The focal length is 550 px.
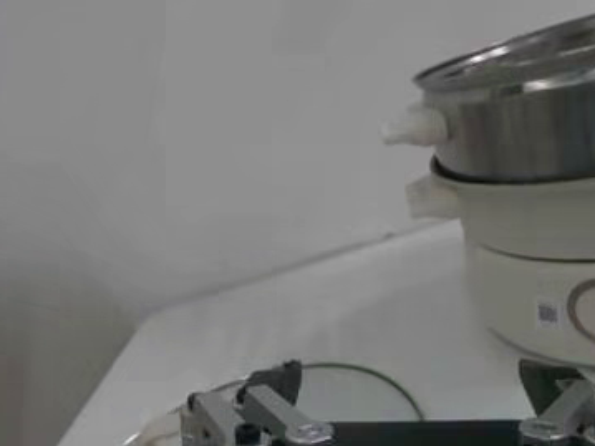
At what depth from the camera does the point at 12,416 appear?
88.5 centimetres

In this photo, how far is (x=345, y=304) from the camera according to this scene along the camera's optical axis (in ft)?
1.973

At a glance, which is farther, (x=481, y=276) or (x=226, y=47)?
(x=226, y=47)

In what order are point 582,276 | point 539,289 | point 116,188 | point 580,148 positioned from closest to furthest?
point 580,148
point 582,276
point 539,289
point 116,188

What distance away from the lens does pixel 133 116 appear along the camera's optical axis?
740 millimetres

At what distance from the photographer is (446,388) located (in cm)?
40.0

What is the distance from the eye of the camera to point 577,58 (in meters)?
0.280

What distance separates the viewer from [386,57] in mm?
695

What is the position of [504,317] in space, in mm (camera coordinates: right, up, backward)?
(156, -71, -391)

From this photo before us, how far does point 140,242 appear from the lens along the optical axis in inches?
31.05

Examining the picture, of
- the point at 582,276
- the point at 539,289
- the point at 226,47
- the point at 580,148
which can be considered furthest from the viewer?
the point at 226,47

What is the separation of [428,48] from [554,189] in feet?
1.410

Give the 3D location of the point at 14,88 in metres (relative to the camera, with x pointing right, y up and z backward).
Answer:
(-0.345, 0.165, -0.738)

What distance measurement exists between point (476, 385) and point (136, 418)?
318 mm

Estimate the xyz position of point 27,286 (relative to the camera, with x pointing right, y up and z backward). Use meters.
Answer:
(-0.372, -0.089, -0.819)

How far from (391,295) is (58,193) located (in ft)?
1.548

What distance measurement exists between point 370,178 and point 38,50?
17.17 inches

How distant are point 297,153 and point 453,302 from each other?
315 millimetres

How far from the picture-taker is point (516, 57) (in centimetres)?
51.9

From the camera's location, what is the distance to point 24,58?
72.8 centimetres

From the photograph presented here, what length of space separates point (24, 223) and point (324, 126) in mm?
423

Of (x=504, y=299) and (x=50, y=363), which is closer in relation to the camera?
(x=504, y=299)
